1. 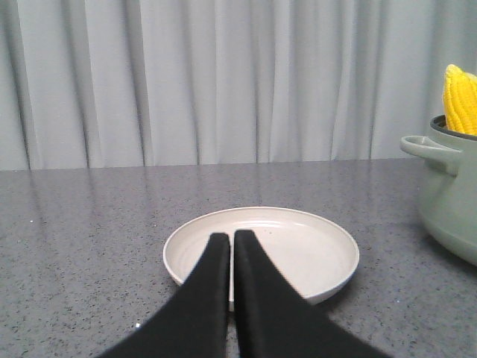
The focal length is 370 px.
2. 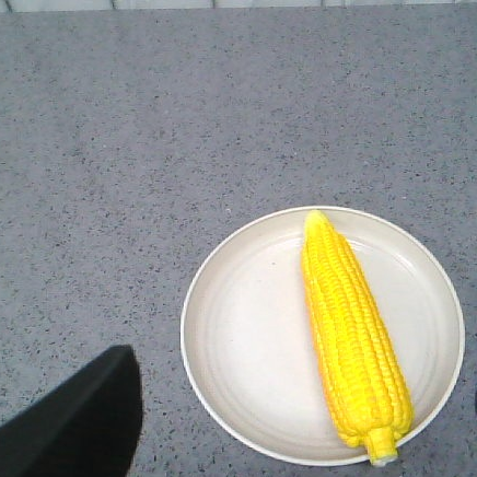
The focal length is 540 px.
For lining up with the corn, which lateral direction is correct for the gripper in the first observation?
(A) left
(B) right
B

